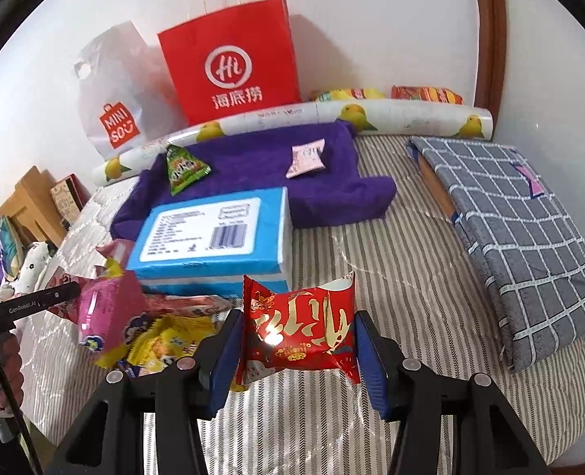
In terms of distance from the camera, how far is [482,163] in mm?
278

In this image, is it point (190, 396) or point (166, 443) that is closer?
point (166, 443)

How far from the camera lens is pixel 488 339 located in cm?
15.7

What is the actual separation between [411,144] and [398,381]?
360 millimetres

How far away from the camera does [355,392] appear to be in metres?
0.157

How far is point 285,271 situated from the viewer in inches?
7.70

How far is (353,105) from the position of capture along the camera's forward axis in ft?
1.214

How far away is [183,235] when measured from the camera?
8.32 inches

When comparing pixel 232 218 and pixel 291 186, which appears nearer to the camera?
pixel 232 218

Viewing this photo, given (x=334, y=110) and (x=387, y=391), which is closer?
(x=387, y=391)

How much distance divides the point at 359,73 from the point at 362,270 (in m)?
0.470

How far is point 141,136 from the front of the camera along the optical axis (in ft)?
1.366

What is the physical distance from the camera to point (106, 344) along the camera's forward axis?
0.148 m

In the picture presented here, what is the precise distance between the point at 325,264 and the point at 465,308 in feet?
0.470

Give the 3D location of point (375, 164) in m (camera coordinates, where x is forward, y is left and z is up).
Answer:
(0.352, -0.124, 0.111)

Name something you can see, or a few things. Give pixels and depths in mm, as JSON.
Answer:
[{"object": "lemon-print roll", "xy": [396, 115], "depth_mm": 369}, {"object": "white shopping bag", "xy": [118, 96], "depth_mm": 342}, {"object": "blue tissue pack", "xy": [212, 235], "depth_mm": 205}, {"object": "purple towel", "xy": [253, 178], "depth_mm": 358}, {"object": "green triangular packet", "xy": [182, 168], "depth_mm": 362}, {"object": "small pink packet", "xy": [306, 158], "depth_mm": 336}]

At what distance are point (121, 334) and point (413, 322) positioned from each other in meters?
0.243

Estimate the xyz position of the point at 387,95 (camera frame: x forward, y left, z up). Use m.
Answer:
(0.491, -0.219, 0.337)
